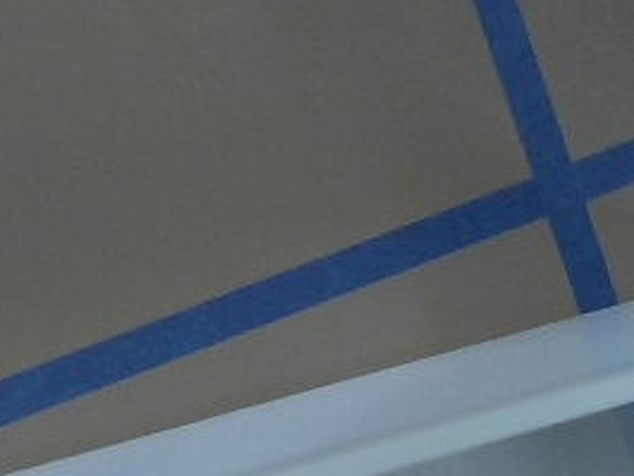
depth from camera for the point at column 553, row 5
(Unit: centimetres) Looks like 26.5 centimetres.
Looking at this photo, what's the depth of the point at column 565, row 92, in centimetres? That's 26.5 centimetres.
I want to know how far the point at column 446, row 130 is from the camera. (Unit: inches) Approximately 10.3 inches.
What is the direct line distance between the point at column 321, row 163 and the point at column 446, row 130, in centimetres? Somewhere around 3.0 centimetres.
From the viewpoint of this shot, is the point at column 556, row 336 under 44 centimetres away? Yes
